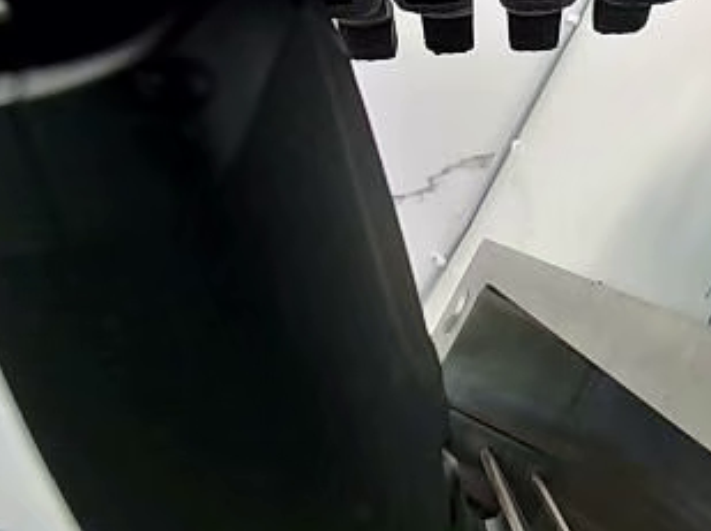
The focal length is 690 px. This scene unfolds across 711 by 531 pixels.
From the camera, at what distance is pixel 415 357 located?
73mm

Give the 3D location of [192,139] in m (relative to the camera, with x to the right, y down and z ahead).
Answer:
(-0.011, -0.009, 0.049)

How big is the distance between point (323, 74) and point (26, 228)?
2.4cm

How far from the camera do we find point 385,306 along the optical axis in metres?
0.067

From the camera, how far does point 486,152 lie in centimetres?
50.1

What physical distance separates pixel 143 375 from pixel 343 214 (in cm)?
1.9

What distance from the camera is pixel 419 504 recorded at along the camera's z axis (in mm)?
73

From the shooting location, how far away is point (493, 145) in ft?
1.639

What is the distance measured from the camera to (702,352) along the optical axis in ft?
0.414

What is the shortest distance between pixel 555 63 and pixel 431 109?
0.324 feet

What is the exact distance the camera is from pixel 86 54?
4.8 centimetres

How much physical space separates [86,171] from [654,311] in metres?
0.137

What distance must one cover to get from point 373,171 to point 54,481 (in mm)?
37

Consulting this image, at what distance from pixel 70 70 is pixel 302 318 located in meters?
0.025

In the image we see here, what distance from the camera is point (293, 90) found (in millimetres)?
54

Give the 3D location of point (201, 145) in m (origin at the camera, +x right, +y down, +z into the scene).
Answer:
(-0.010, -0.008, 0.050)

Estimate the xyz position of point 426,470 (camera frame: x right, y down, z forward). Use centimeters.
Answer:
(0.8, 2.1, 7.4)

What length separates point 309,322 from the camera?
5.9cm
